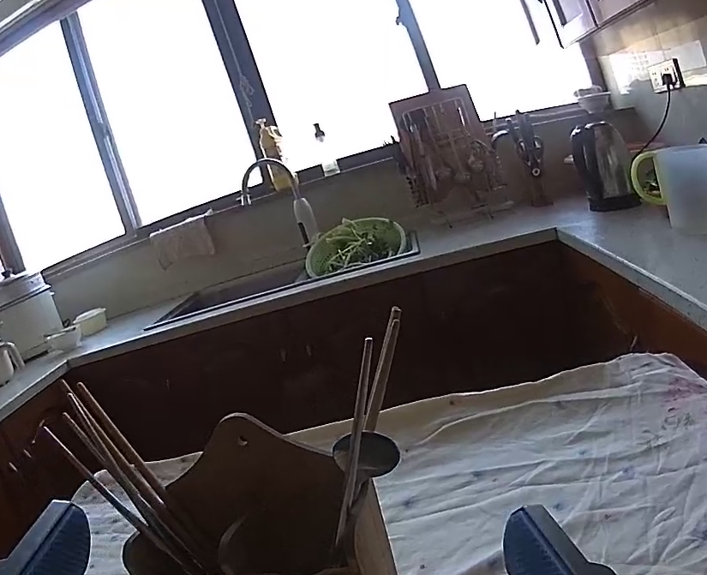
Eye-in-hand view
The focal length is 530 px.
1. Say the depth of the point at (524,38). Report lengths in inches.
About 66.6in.
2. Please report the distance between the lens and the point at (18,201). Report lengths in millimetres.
About 2082mm.
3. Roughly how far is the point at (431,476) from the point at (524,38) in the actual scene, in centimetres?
About 171.6cm.
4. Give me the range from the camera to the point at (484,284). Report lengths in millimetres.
About 1263mm.
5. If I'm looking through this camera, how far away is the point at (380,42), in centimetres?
About 184.0cm.
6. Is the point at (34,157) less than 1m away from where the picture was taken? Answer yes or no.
No.
